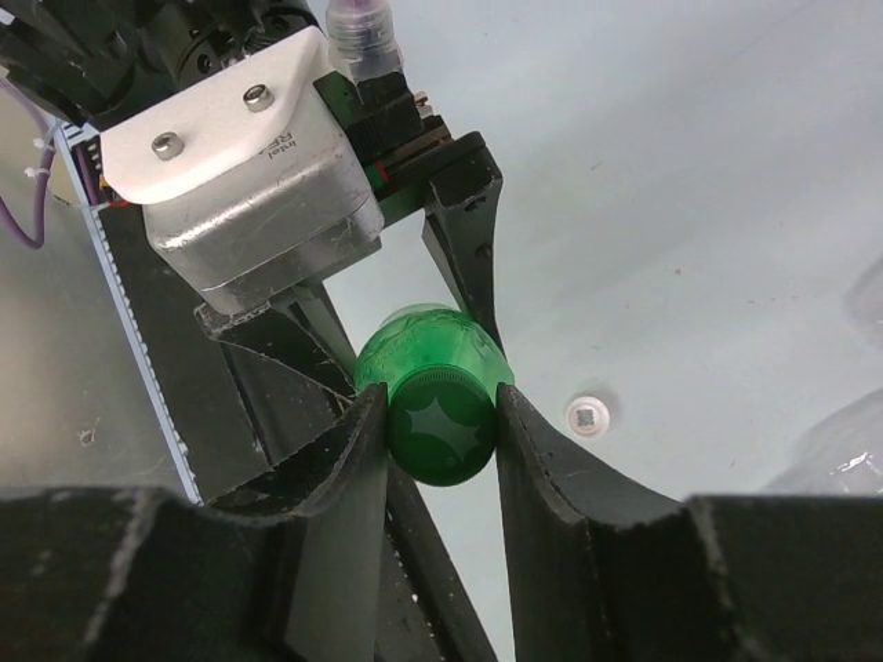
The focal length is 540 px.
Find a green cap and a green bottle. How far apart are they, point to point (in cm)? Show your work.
Green cap: pixel (443, 413), depth ≈ 14.0 cm
Green bottle: pixel (443, 368), depth ≈ 14.3 cm
Difference across the image ≈ 1.1 cm
Depth difference = 14.3 − 14.0 = 0.3 cm
Distance = √(difference across the image² + depth difference²) = √(1.1² + 0.3²) = 1.1 cm
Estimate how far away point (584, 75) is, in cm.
43.9
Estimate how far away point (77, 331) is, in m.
0.44
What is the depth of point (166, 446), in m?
0.41
